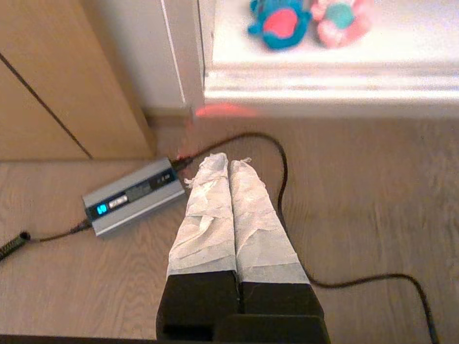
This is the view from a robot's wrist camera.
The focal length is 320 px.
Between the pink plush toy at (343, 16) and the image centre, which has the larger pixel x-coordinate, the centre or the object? the object
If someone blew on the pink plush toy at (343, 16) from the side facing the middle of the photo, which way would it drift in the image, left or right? right
